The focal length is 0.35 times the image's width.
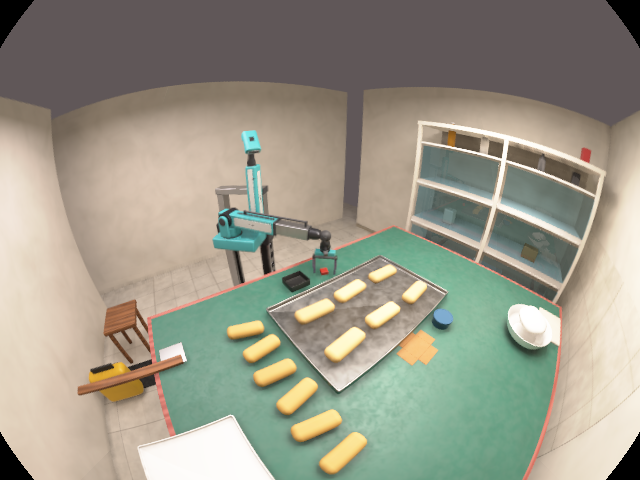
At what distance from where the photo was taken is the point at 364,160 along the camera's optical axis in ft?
12.165

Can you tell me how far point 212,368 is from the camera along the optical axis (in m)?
0.817

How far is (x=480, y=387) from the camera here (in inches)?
26.67

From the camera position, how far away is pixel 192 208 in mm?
2755

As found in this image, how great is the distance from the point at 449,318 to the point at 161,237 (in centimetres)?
332.7

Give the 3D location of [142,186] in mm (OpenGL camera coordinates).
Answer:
(-2265, 683, -2189)

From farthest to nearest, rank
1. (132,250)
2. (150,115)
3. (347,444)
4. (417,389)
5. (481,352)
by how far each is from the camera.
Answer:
(132,250)
(150,115)
(481,352)
(417,389)
(347,444)

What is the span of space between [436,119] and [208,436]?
361.7cm

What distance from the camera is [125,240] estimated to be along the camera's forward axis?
2.239m

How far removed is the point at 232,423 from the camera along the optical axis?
0.599 m

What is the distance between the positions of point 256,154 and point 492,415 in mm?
3613

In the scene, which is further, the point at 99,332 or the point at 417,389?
the point at 99,332

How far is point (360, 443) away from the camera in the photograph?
1.719 feet

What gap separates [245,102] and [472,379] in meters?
3.619

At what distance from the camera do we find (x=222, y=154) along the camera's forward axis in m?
2.738

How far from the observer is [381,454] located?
50.8 centimetres

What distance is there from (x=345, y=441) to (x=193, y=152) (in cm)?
317.9

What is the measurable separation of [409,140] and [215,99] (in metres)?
2.775

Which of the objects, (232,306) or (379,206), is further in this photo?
(379,206)

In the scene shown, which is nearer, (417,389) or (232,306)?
(417,389)

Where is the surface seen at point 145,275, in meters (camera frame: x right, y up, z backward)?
(-2.554, -0.520, -2.574)

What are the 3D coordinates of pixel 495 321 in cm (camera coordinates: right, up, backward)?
(107.0, -49.7, -101.6)

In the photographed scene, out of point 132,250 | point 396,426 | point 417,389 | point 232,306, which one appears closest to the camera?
point 396,426
